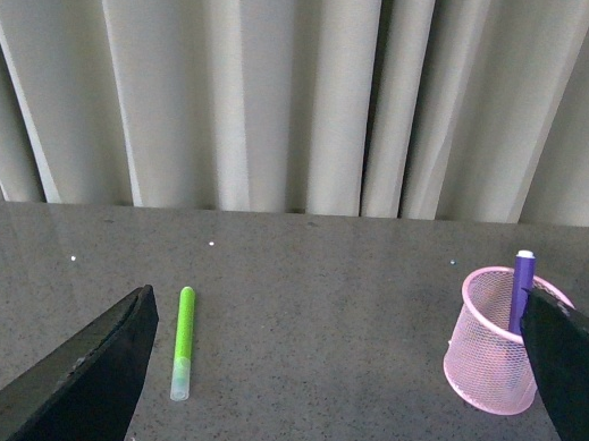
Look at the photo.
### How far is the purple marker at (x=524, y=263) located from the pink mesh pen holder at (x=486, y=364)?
3.7 inches

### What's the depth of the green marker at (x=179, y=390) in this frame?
15.4 inches

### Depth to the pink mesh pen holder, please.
14.7 inches

